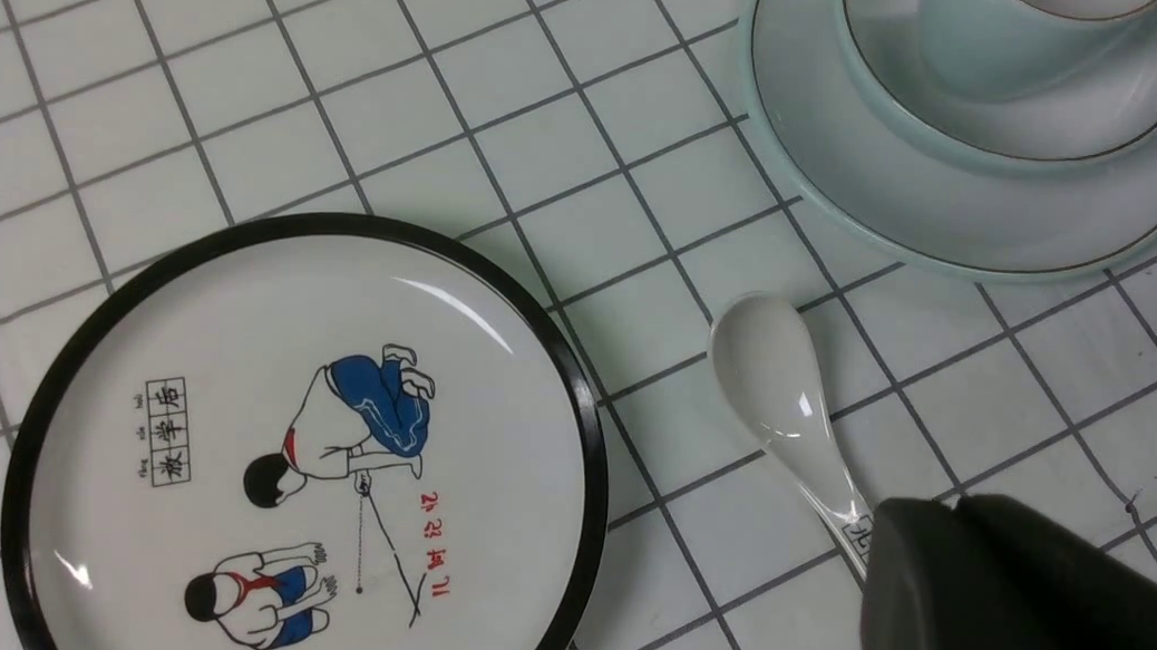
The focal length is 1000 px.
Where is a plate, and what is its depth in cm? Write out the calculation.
Pixel: (307, 486)
Edges: (11, 461), (604, 461)
Span in the image = 604 - 11 = 593 px
Actual span: about 18.7 cm
Depth = focal length * actual span / span in the image = 1000 * 18.7 / 593 = 31.5 cm
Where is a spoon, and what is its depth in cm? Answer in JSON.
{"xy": [762, 349], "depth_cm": 34.7}
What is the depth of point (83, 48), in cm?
39.4
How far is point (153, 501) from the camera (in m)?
0.33
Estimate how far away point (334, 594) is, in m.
0.32
